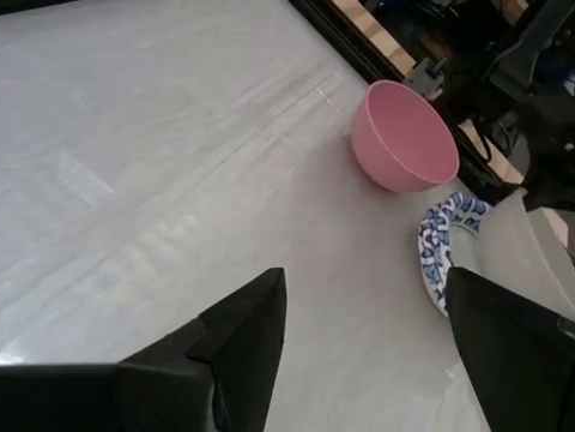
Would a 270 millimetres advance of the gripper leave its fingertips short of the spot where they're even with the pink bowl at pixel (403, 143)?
Yes.
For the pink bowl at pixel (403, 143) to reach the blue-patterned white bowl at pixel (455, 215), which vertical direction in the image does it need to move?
down
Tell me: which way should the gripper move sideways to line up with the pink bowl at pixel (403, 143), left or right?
right
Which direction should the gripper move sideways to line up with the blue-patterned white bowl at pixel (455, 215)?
right
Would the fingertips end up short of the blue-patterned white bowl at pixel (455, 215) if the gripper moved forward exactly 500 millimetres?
No.
